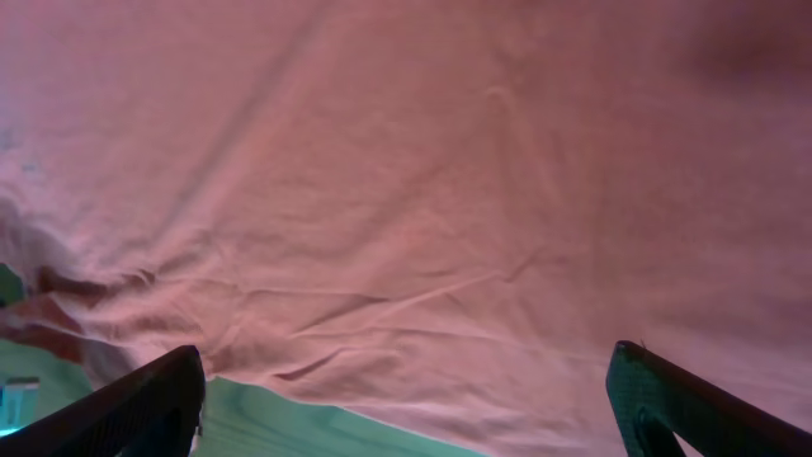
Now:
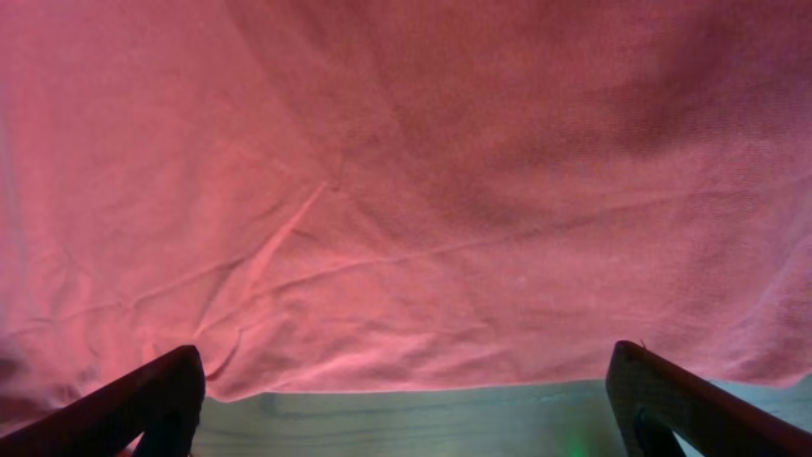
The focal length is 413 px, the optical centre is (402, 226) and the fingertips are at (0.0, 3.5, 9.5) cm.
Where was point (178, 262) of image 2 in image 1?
[319, 278]
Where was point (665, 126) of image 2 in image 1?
out of view
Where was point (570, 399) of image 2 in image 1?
out of view
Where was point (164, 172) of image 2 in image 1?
[355, 210]
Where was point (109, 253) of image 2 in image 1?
[256, 248]
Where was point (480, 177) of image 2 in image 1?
[640, 319]
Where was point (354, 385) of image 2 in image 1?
[423, 428]
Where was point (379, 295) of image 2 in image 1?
[493, 368]
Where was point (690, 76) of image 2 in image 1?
out of view
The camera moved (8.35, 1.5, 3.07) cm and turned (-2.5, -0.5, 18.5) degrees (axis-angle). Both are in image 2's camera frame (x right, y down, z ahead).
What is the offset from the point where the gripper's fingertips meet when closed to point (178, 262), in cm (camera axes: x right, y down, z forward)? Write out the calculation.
Match in image 1: (319, 278)
Lens distortion: small
Corrected for the turn = (319, 278) rotated by (2.5, 0.5, -18.5) degrees = (341, 283)
Parallax in x = 341 - 178 = 163 px
Pixels from centre = 341 - 402 = -61 px
Depth = (focal length × move right - pixels from centre × move ahead) / parallax = (413 × 8.35 - (-61) × 3.07) / 163 = (3448.55 - (-187.27)) / 163 = 3635.82 / 163 = 22.3 cm
Right of the camera = (x - centre x) × depth / focal length = (178 - 402) × 22.3 / 413 = -12.1 cm
Down from the camera = (y - centre y) × depth / focal length = (262 - 226) × 22.3 / 413 = 1.9 cm
Offset = (right, down, depth) - fingertips = (-12.1, 1.9, 22.3) - (0.0, 3.5, 9.5) = (-12.1, -1.6, 12.8) cm
Between the fingers? no
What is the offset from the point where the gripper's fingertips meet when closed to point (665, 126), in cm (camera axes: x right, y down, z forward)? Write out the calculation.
Match in image 1: out of view, so can't triangulate
Estimated depth ≈ 12.5 cm
Right of the camera ≈ 8.1 cm
Down from the camera ≈ -3.1 cm
Offset = (right, down, depth) - fingertips = (8.1, -3.1, 12.5) - (0.0, 3.5, 9.5) = (8.1, -6.6, 3.0) cm
Between the fingers? no
